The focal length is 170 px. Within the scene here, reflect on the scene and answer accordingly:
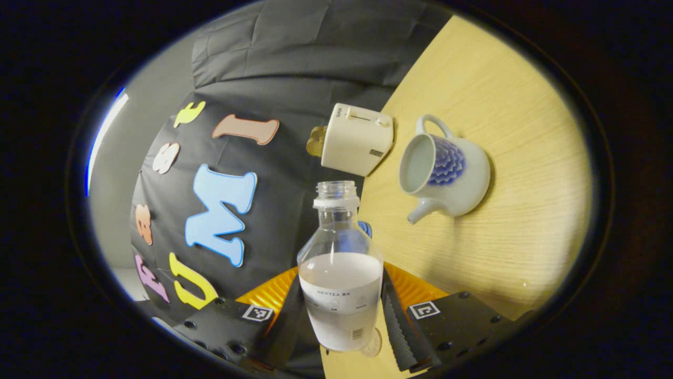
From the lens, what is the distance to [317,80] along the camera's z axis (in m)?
0.583

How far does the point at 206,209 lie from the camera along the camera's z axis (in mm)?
491

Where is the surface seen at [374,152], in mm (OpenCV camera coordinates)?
(89, -107, 390)

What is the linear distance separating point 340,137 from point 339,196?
28.2cm

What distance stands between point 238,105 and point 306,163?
549 mm

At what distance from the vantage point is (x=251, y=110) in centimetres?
63.1

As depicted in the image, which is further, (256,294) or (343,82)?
(343,82)

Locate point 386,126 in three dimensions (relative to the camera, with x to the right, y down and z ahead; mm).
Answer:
(114, -174, 355)

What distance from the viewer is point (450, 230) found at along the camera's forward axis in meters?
0.151

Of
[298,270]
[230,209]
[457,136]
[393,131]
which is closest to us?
[298,270]

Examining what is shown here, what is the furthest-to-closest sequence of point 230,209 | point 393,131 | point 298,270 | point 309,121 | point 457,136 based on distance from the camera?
point 309,121
point 230,209
point 393,131
point 457,136
point 298,270

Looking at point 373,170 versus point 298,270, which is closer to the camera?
point 298,270

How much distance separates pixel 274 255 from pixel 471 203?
0.550 meters

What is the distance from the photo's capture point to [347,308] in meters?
0.086

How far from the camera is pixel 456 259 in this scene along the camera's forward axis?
12.4 centimetres

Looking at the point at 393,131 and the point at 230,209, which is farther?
the point at 230,209

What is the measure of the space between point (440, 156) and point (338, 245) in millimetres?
97

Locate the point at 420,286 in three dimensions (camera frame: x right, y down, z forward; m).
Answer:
(0.058, 0.074, 0.088)

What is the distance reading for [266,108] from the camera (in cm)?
64.0

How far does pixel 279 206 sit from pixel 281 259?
201 mm

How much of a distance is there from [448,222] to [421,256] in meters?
0.065

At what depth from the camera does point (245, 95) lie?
0.637 meters

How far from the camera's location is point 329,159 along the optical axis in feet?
1.529
